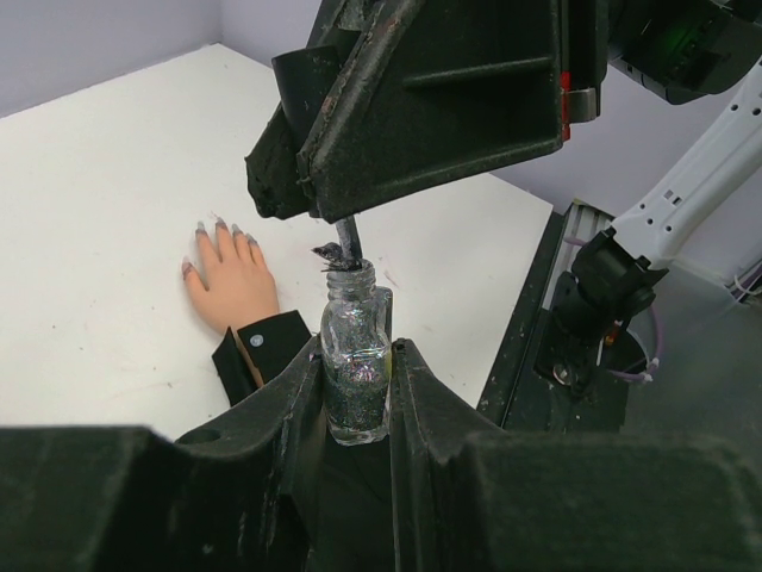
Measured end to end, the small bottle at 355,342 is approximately 5 centimetres.
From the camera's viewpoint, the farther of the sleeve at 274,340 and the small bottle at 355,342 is the sleeve.
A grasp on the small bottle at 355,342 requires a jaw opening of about 2 centimetres.
